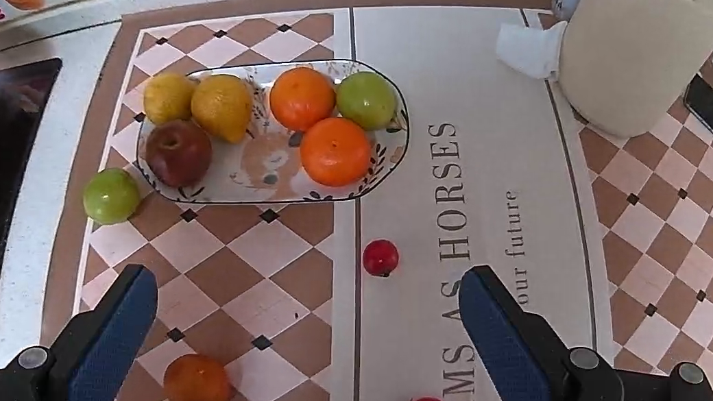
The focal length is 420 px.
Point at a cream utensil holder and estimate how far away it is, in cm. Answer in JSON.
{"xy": [646, 46], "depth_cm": 27.9}
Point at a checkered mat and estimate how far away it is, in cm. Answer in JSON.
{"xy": [255, 306], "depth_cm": 36.2}
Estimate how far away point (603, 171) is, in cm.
36.9
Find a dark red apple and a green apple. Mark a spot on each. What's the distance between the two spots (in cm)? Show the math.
Dark red apple: pixel (177, 152), depth ≈ 37.3 cm
Green apple: pixel (366, 99), depth ≈ 38.0 cm
Difference across the image ≈ 17.8 cm
Depth difference = 38.0 - 37.3 = 0.7 cm
Total distance = sqrt(difference across the image^2 + depth difference^2) = sqrt(17.8^2 + 0.7^2) = 17.8 cm
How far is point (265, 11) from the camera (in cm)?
52.8
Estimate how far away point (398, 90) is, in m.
0.414
